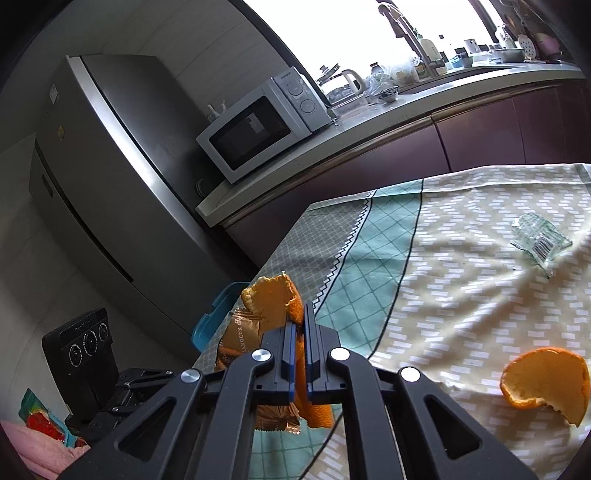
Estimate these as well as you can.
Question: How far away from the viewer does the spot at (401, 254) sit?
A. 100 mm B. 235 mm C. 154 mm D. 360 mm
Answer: B.

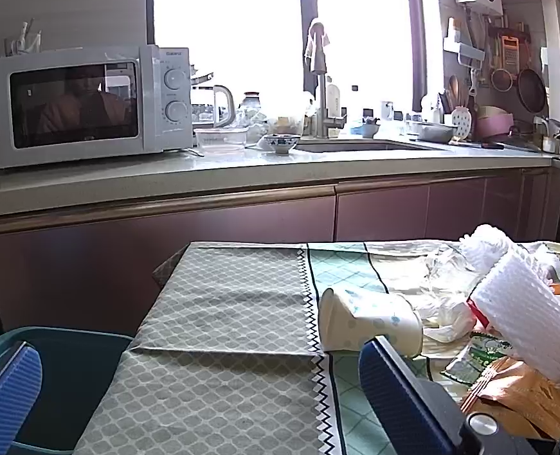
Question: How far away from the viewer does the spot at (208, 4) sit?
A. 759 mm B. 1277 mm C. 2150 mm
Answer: B.

